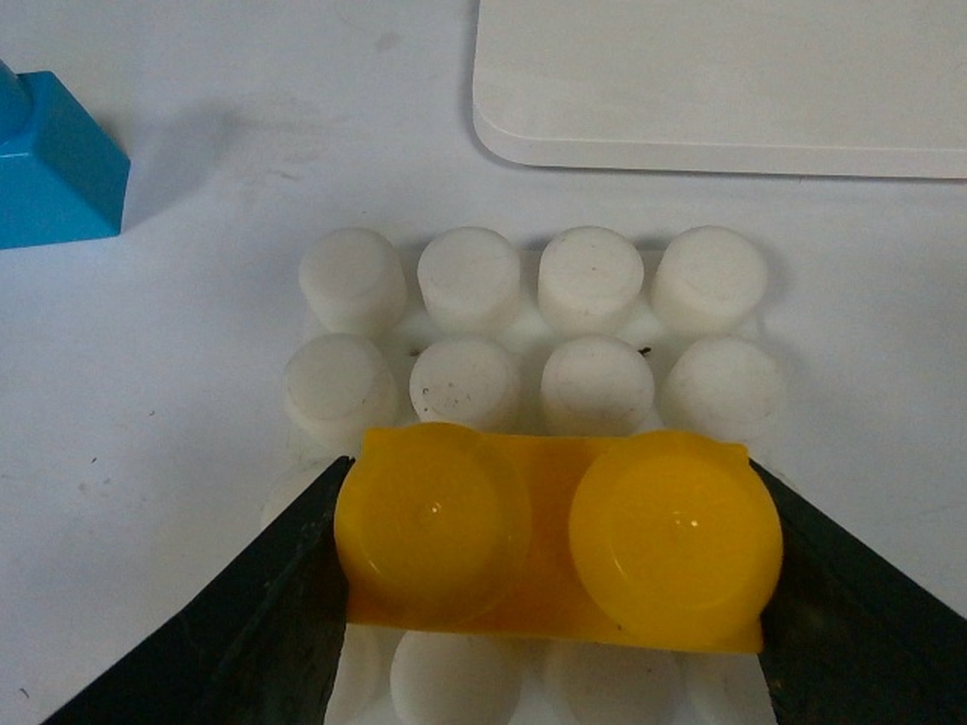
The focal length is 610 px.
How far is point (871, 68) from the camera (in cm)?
19.6
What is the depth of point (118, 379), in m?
0.175
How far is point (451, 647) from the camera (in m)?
0.121
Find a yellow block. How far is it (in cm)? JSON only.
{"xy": [642, 539], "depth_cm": 7.3}
